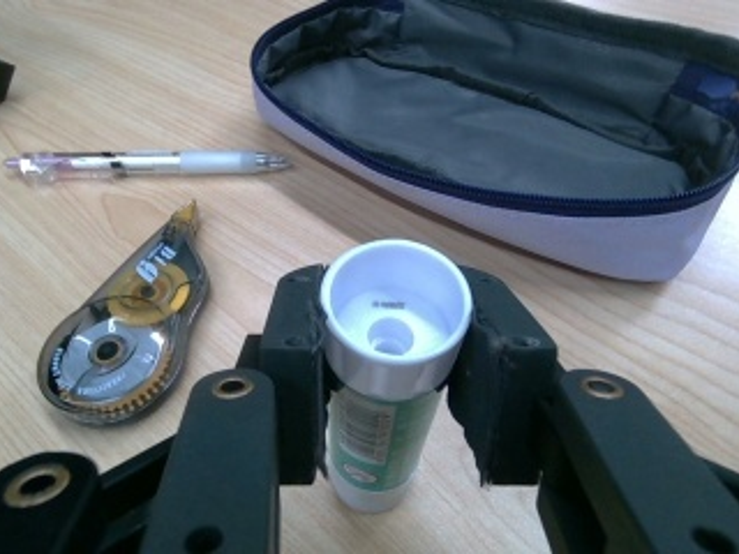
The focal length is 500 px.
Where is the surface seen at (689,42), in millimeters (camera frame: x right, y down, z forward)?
(136, -100, 219)

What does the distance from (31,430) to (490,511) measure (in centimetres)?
15.6

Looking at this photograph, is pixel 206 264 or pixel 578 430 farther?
pixel 206 264

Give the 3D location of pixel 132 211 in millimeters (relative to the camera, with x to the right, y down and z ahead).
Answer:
(-114, -32, 235)

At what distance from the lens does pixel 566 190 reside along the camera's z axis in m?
0.226

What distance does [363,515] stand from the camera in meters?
0.151

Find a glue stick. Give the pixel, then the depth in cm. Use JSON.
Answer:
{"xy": [396, 303], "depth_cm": 9.8}

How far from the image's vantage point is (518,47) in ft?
0.863

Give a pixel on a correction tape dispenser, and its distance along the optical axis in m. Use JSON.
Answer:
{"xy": [116, 340], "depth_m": 0.173}

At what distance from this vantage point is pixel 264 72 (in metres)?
0.245

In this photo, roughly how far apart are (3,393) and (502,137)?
24.0 cm

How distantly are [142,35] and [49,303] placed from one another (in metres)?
0.229

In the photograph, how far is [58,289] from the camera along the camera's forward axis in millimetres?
206

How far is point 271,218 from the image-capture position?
0.755 feet

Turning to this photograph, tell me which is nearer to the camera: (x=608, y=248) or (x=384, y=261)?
(x=384, y=261)

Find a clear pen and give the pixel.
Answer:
(146, 162)

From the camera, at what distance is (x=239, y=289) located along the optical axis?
20.5 cm

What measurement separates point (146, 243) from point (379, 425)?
15.0 cm

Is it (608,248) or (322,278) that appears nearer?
(322,278)

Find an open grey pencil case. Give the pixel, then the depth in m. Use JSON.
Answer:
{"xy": [504, 125], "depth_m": 0.255}

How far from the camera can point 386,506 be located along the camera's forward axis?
149 mm
